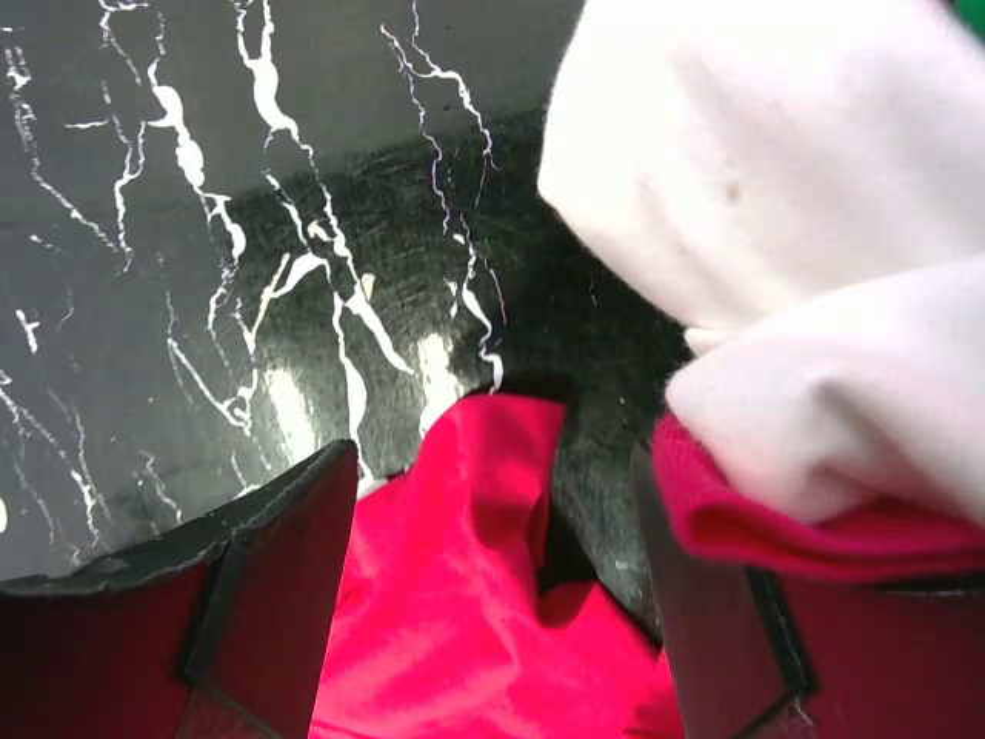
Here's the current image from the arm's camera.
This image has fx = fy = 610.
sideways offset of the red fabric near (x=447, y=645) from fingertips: 1.5 cm to the left
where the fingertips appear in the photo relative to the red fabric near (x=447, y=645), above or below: above
